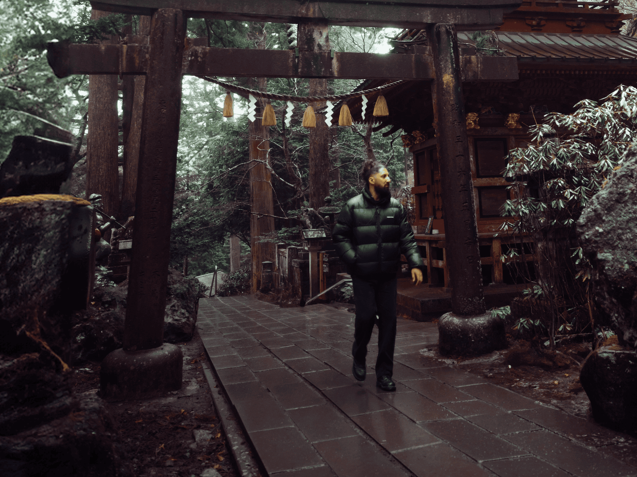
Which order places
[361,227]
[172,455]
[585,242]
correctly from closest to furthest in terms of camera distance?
1. [585,242]
2. [172,455]
3. [361,227]

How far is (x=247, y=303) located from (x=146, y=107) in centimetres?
819

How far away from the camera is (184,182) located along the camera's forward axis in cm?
2034

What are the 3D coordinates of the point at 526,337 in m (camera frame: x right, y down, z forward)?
(2.17, 1.03, 5.49)

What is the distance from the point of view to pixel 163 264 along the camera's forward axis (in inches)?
193

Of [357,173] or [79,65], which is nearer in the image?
[79,65]

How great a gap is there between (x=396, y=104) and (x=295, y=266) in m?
4.05

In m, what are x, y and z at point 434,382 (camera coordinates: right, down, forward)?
(0.96, 1.19, 4.41)

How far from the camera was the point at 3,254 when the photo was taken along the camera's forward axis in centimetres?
220

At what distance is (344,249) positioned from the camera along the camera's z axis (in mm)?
4306

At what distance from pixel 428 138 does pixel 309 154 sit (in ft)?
17.2

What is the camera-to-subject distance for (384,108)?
7.99m

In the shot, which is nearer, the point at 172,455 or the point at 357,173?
the point at 172,455

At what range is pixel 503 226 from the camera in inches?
232

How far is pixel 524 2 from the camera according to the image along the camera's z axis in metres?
10.1

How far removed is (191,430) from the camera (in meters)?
3.90

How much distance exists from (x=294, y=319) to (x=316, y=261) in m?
2.21

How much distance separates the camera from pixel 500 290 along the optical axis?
27.4ft

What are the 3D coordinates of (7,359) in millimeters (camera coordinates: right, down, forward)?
(-1156, 456, 2201)

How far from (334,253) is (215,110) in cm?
933

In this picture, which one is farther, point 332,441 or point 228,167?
point 228,167

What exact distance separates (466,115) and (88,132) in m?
6.82

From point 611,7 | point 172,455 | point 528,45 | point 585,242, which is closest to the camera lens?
point 585,242
